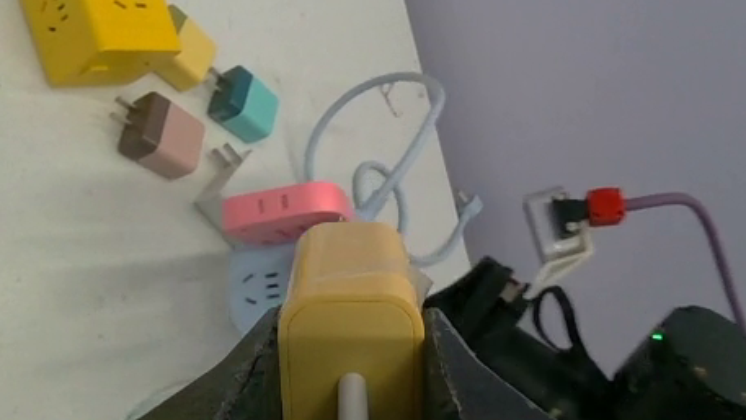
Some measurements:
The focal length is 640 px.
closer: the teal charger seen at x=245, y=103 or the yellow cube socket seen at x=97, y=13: the yellow cube socket
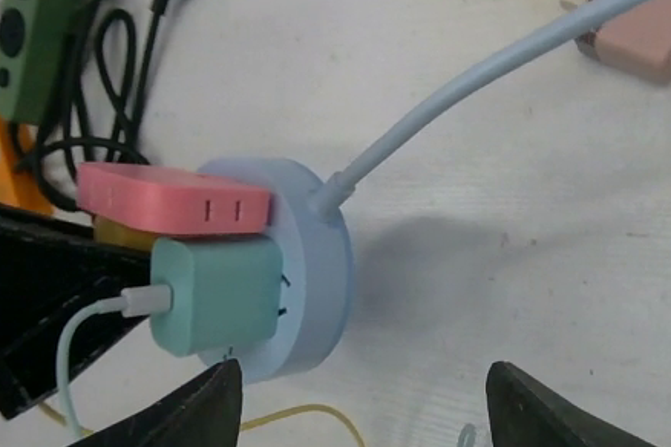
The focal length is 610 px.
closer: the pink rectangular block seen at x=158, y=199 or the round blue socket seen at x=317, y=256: the pink rectangular block
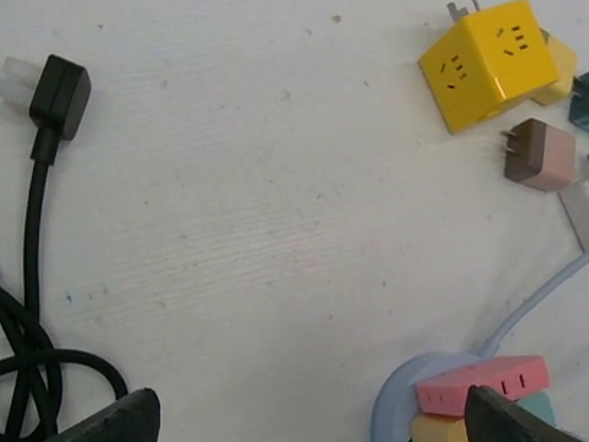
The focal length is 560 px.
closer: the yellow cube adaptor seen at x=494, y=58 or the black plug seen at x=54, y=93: the black plug
